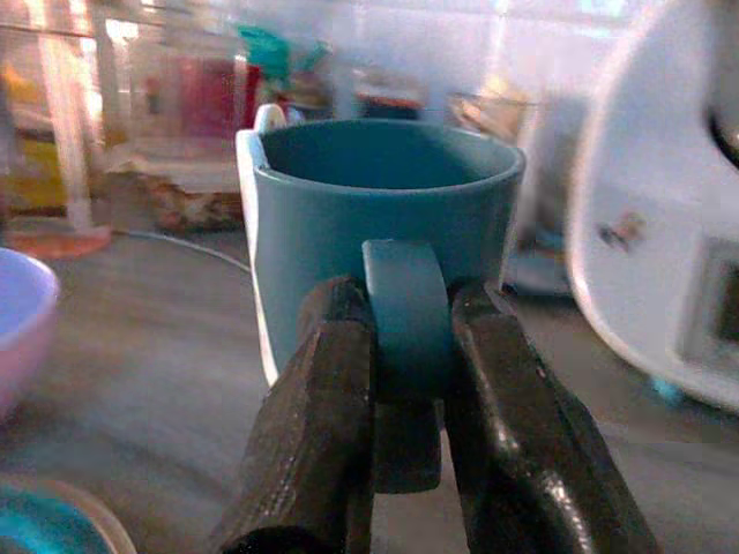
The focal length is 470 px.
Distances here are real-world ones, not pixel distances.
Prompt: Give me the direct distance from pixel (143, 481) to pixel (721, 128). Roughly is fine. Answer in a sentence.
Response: distance from pixel (143, 481) to pixel (721, 128) is roughly 37 cm

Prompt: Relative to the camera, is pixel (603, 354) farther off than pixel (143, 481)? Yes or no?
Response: yes

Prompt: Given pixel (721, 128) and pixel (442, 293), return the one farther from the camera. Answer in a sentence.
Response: Between pixel (442, 293) and pixel (721, 128), the one that lies farther from the camera is pixel (721, 128).

